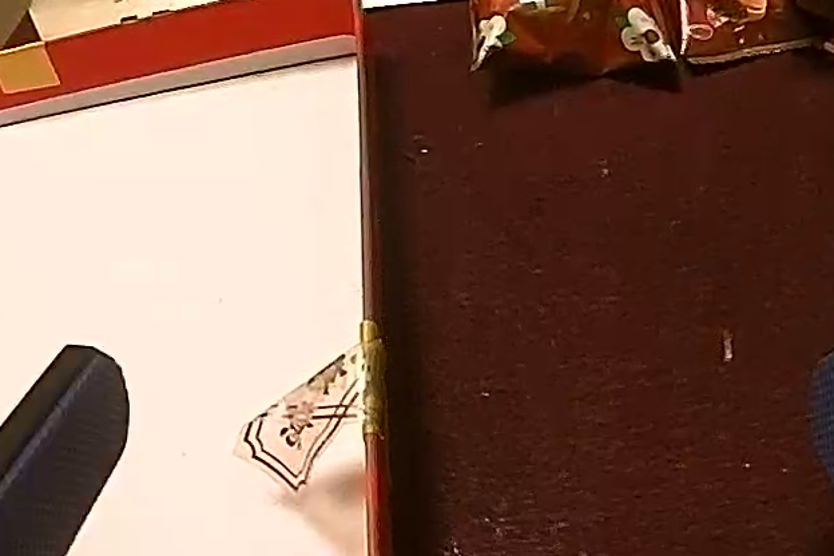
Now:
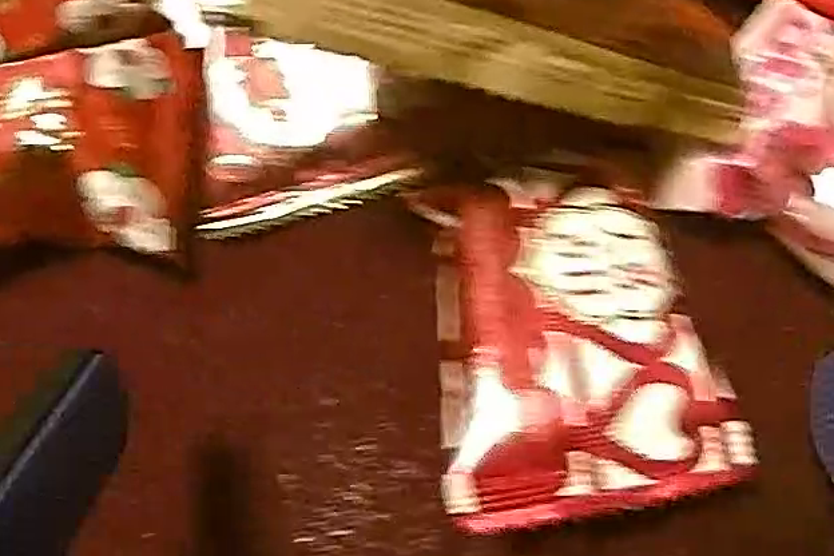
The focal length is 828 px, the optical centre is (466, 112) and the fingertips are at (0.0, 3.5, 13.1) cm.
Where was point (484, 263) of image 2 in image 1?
out of view
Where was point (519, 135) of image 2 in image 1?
out of view
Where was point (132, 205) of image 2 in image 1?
[657, 30]
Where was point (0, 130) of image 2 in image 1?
out of view
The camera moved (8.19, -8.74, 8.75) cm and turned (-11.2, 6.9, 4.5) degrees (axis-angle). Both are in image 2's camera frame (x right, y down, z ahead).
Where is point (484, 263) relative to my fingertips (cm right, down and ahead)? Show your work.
In image 1: out of view, so can't triangulate
Depth by eye ≈ 12.2 cm
Right of the camera = (x - centre x) × depth / focal length = (484 - 466) × 12.2 / 828 = 0.3 cm
Down from the camera = (y - centre y) × depth / focal length = (263 - 112) × 12.2 / 828 = 2.2 cm
Offset = (right, down, depth) - fingertips = (0.3, 2.2, 12.2) - (0.0, 3.5, 13.1) = (0.3, -1.3, -0.9) cm
If I closed now, would that point be between the fingertips? maybe
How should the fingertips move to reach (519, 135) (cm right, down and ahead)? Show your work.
In image 1: out of view, so can't triangulate
Depth by eye ≈ 13.8 cm
Right of the camera = (x - centre x) × depth / focal length = (519 - 466) × 13.8 / 828 = 0.9 cm
Down from the camera = (y - centre y) × depth / focal length = (135 - 112) × 13.8 / 828 = 0.4 cm
Offset = (right, down, depth) - fingertips = (0.9, 0.4, 13.8) - (0.0, 3.5, 13.1) = (0.9, -3.1, 0.7) cm
If I closed now, would that point be between the fingertips? no
